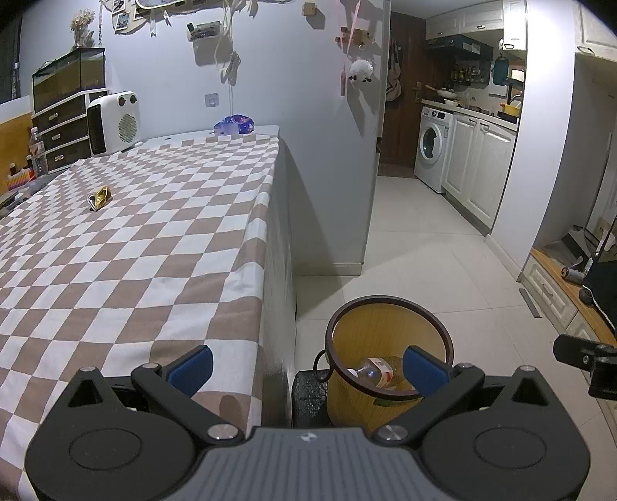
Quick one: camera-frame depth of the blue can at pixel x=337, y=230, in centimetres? The camera can't see the blue can from here.
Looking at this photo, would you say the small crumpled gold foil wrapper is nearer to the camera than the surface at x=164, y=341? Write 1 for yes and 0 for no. 0
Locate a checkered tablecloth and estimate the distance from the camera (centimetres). x=154, y=239, 31.3 centimetres
